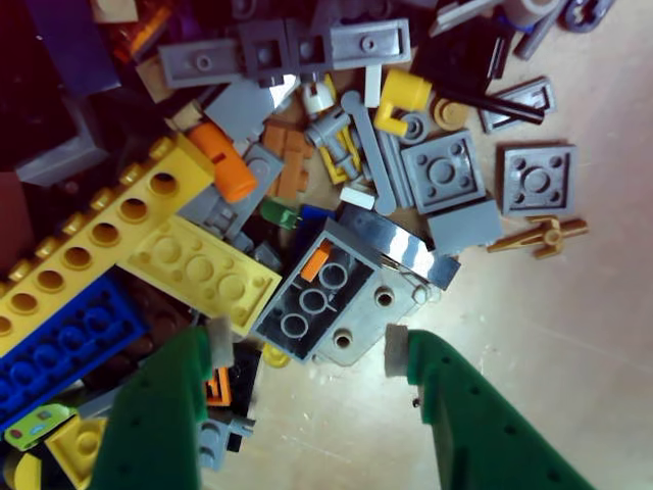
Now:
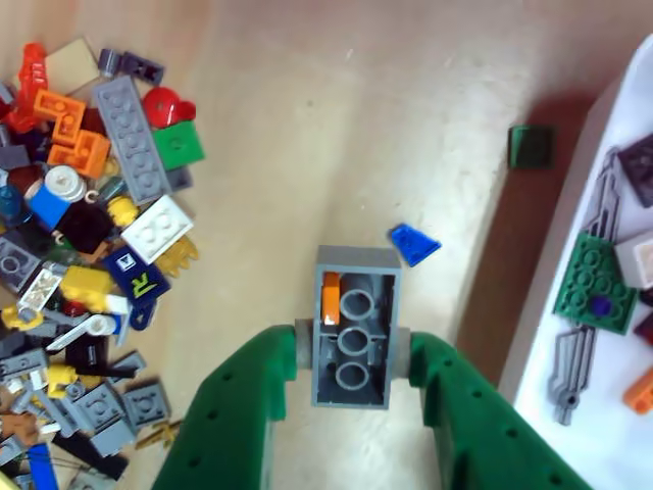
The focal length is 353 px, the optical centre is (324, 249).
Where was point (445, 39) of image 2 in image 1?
out of view
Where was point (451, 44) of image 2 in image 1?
out of view
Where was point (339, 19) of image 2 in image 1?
out of view
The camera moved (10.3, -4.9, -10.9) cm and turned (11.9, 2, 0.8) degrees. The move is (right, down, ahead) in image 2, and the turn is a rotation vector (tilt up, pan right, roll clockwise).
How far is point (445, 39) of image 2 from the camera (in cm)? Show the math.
Same point in image 1: out of view, so can't triangulate
Estimated depth ≈ 20.1 cm
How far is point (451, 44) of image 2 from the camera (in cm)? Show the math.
Same point in image 1: out of view, so can't triangulate
Estimated depth ≈ 20.1 cm
